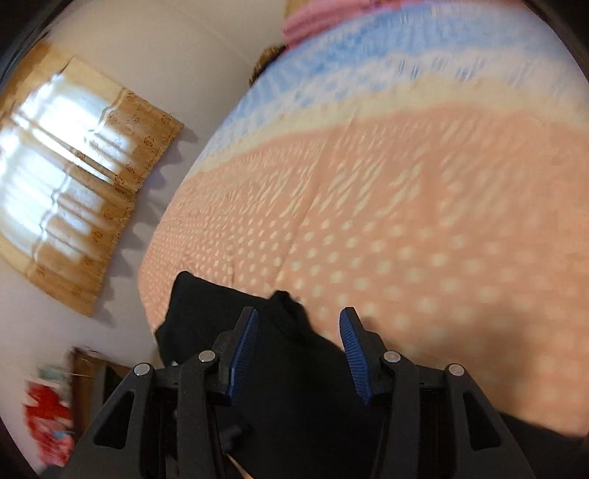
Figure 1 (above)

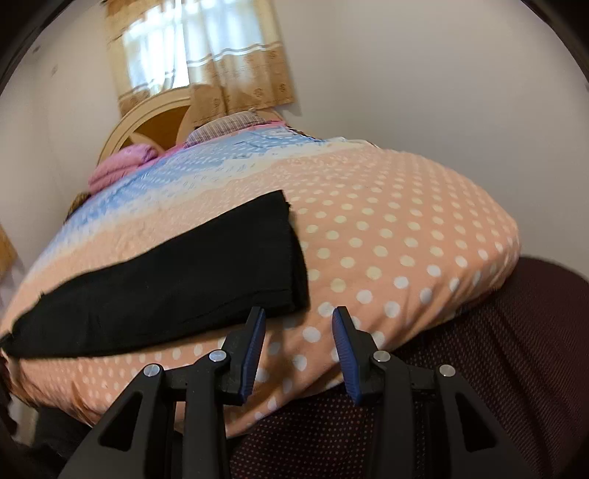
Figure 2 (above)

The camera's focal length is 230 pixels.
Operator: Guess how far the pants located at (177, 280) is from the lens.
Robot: Approx. 18.2cm.
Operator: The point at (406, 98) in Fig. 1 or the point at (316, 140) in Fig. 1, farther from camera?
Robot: The point at (316, 140) in Fig. 1.
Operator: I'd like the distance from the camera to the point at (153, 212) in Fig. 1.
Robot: Approx. 134.7cm.
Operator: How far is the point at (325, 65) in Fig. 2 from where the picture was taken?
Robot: Approx. 148.1cm.
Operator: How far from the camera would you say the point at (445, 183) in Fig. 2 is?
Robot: Approx. 21.3cm.
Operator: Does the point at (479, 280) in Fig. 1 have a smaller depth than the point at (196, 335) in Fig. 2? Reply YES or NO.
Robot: YES.
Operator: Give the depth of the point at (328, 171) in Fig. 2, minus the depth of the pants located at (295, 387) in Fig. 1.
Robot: 14.4cm.
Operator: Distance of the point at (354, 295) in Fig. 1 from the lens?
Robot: Approx. 16.0cm.
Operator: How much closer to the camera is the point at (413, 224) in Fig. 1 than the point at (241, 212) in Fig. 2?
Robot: 5.8cm.
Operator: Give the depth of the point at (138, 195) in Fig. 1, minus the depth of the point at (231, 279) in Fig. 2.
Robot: 107.2cm.
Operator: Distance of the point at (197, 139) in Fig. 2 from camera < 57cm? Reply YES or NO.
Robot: NO.
